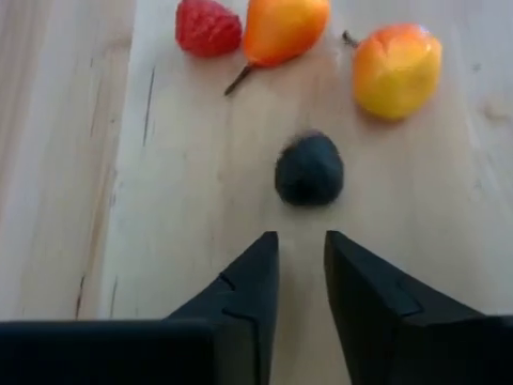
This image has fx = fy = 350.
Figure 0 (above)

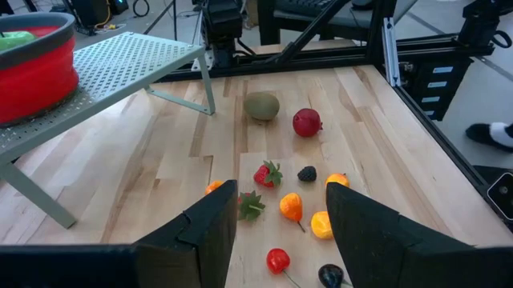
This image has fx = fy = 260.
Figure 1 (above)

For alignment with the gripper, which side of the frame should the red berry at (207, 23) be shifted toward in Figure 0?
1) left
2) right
2)
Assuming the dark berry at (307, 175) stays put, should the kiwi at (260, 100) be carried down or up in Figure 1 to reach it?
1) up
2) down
2)
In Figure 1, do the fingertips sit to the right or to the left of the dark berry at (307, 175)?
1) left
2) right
1)
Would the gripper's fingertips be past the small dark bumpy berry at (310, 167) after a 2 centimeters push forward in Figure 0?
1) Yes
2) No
1)
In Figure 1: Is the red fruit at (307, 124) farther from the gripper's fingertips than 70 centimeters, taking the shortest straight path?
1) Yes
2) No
2)
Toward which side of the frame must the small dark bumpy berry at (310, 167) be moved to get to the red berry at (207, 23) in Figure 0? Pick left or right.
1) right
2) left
2)
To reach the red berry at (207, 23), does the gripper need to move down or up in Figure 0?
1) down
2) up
2)
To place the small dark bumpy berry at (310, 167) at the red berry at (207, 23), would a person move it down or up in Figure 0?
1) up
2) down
1)
